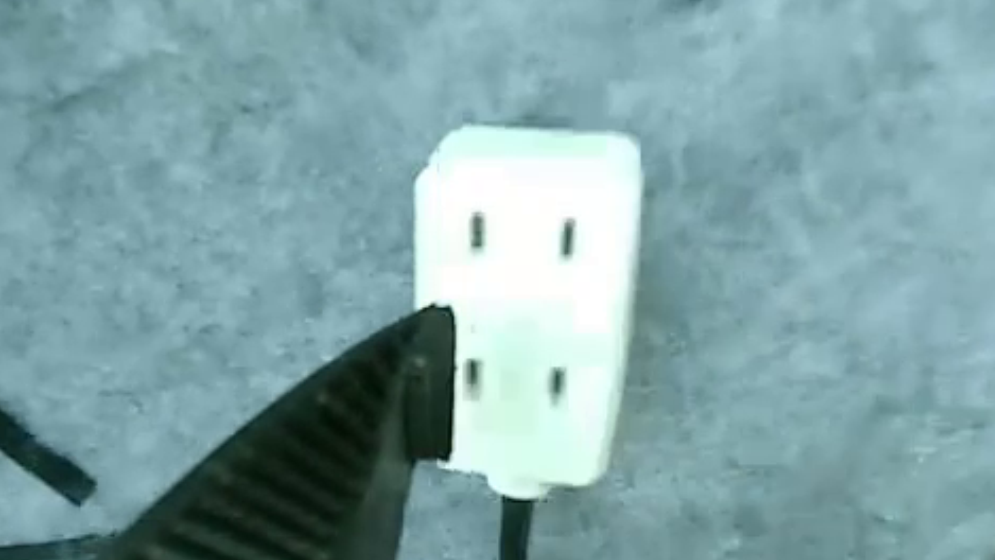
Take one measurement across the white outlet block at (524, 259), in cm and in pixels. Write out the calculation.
Physical span ≈ 5.6 cm
Opposite edges: (514, 496), (531, 128)
Span in pixels = √((531 - 514)² + (496 - 128)²) = 368 px
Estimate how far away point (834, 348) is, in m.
0.155
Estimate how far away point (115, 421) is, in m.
0.169
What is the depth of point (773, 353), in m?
0.156
